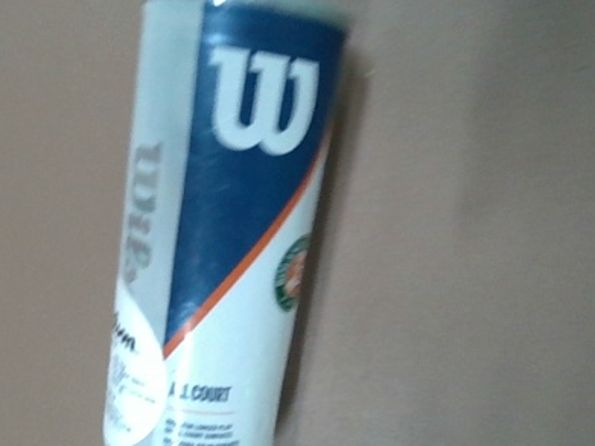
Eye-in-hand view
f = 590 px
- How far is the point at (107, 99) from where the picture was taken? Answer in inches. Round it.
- 11 in
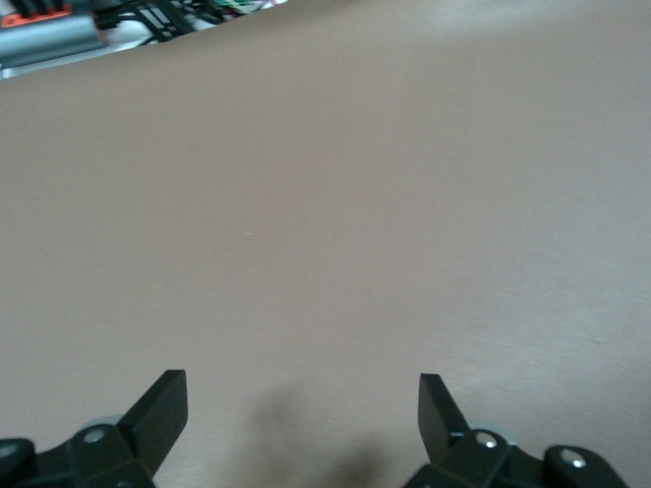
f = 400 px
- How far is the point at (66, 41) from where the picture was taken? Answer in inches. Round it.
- 14 in
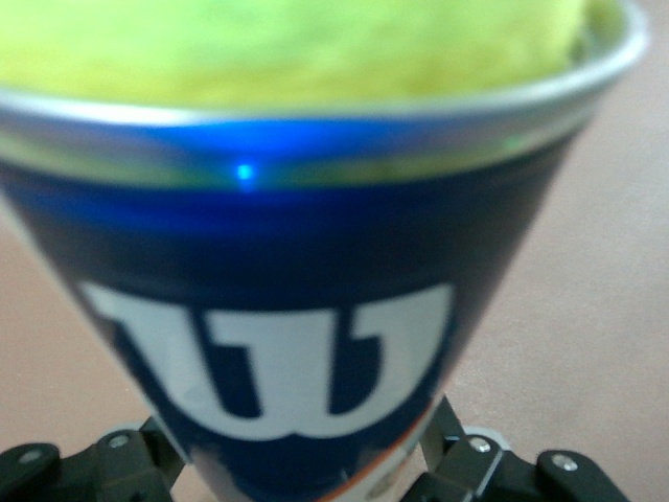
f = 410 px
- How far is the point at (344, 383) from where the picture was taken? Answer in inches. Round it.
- 6 in
